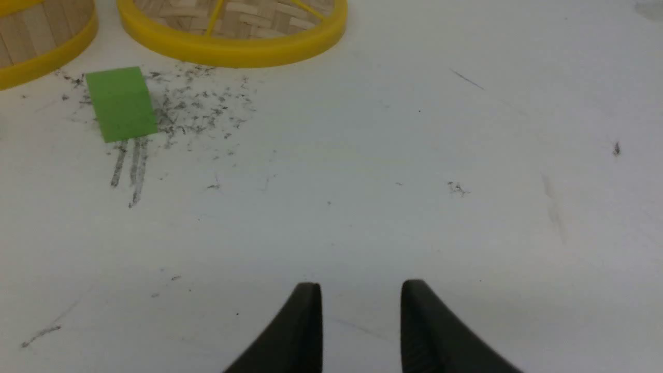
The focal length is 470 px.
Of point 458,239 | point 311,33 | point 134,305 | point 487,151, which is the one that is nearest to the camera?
point 134,305

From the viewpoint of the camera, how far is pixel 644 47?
0.514 m

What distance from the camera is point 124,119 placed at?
0.305m

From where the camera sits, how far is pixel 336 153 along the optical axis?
329mm

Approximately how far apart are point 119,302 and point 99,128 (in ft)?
0.471

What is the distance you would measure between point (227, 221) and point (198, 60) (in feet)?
0.587

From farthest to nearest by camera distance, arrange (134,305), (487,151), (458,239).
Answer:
(487,151)
(458,239)
(134,305)

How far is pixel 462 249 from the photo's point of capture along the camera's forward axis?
276mm

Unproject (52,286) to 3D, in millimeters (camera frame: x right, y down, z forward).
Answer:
(-136, 47, 231)

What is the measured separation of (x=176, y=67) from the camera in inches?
15.17

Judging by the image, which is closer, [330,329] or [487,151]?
[330,329]

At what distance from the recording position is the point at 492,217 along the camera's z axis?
298mm

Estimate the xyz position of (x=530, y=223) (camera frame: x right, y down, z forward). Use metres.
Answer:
(0.127, 0.021, 0.298)

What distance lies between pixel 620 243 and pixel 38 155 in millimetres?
367

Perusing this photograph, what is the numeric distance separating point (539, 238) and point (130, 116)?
0.885ft

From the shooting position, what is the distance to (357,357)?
22.2 centimetres

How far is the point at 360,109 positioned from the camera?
37.1cm

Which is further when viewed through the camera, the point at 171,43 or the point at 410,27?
the point at 410,27

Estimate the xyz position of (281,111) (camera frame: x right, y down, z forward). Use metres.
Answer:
(-0.037, -0.060, 0.357)

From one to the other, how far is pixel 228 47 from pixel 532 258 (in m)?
0.277

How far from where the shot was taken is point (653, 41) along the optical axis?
0.529 meters

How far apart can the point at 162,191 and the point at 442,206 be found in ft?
0.571

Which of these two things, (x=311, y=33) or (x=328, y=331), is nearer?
(x=328, y=331)
